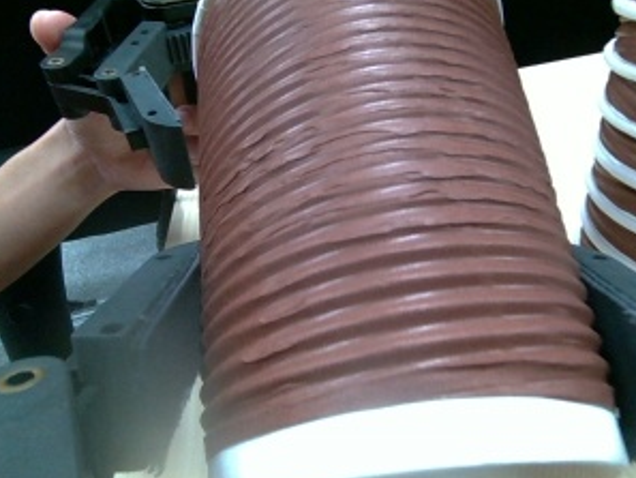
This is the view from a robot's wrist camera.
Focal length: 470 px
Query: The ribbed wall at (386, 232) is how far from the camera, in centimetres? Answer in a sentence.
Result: The ribbed wall at (386, 232) lies at roughly 5.6 cm from the camera.
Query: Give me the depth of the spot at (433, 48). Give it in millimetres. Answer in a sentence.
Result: From the viewpoint of this photo, the spot at (433, 48) is 70 mm away.
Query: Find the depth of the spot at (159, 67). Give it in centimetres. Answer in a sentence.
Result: The depth of the spot at (159, 67) is 18.7 cm.
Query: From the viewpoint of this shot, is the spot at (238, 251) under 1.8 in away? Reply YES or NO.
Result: NO
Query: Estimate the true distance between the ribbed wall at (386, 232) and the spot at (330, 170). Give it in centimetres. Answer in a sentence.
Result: The 3D distance between the ribbed wall at (386, 232) and the spot at (330, 170) comes to 1.2 cm.
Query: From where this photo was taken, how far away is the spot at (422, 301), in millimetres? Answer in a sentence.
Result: The spot at (422, 301) lies at roughly 53 mm from the camera.
